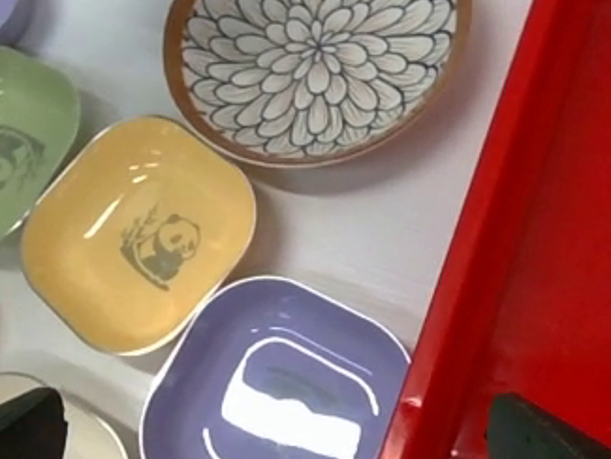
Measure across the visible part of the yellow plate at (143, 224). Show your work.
Physical span ≈ 14.4 cm
Opposite edges: (62, 318), (211, 149)
Span in the image = √((211 − 62)² + (318 − 149)²) = 225 px
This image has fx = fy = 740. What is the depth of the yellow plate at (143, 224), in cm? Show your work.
Depth = focal length × physical span / span in the image = 740 × 14.4 / 225 = 47.4 cm
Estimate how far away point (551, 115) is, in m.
0.433
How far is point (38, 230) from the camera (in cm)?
48.8
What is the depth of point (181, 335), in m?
0.472
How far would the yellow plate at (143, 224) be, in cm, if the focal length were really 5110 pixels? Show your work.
Depth = focal length × physical span / span in the image = 5110 × 14.4 / 225 = 327.0 cm
